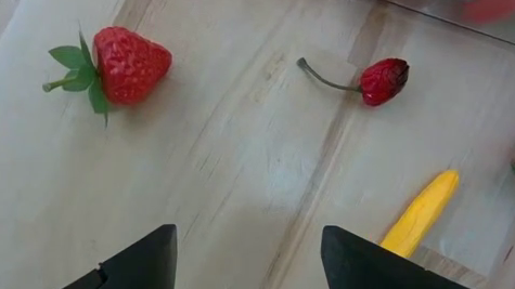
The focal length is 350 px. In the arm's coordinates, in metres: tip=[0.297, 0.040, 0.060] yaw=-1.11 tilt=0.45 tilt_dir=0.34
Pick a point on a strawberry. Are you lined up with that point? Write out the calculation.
Strawberry: at (134, 61)
Spot straight below the gripper: (233, 230)
Offset right in the picture ≈ -0.043 m
Offset up in the picture ≈ 0.069 m
Picture right, in the arm's axes = (cos(yaw), sin(yaw)) = (cos(-1.11), sin(-1.11)) = (0.445, -0.896)
Picture up, in the arm's axes = (-sin(yaw), cos(yaw)) = (0.896, 0.445)
Move = offset right × picture right + offset up × picture up = -0.043 × (0.445, -0.896) + 0.069 × (0.896, 0.445) = (0.043, 0.069) m
New position = tip + move = (0.297, 0.040) + (0.043, 0.069) = (0.340, 0.109) m
Distance to move = √(0.043² + 0.069²) = 0.081 m
Lined up (within 0.02 m)? 0.081 ≥ 0.02, so no
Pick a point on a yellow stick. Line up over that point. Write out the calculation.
Yellow stick: at (402, 239)
Spot straight below the gripper: (233, 230)
Offset right in the picture ≈ 0.078 m
Offset up in the picture ≈ -0.004 m
Picture right, in the arm's axes = (cos(yaw), sin(yaw)) = (cos(-1.11), sin(-1.11)) = (0.445, -0.896)
Picture up, in the arm's axes = (-sin(yaw), cos(yaw)) = (0.896, 0.445)
Move = offset right × picture right + offset up × picture up = 0.078 × (0.445, -0.896) + (-0.004) × (0.896, 0.445) = (0.031, -0.072) m
New position = tip + move = (0.297, 0.040) + (0.031, -0.072) = (0.328, -0.032) m
Distance to move = √(0.031² + (-0.072)²) = 0.078 m
Lined up to begin with (within 0.02 m)? 0.078 ≥ 0.02, so no
